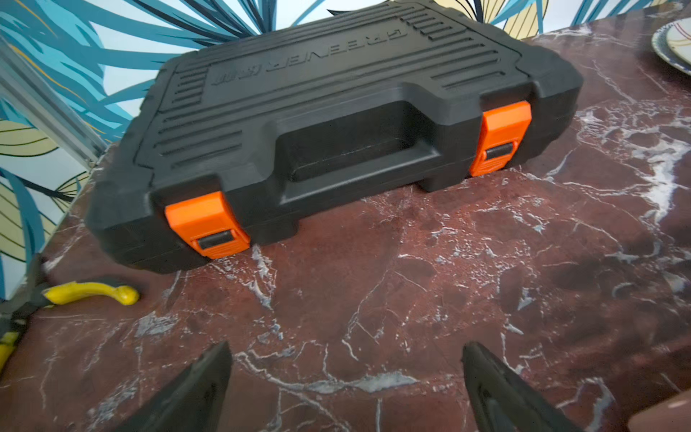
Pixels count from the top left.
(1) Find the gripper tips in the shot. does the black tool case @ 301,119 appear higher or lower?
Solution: The black tool case @ 301,119 is higher in the shot.
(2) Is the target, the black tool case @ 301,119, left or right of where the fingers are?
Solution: Easy: left.
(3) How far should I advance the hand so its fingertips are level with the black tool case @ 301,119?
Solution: 13.2 cm ahead.
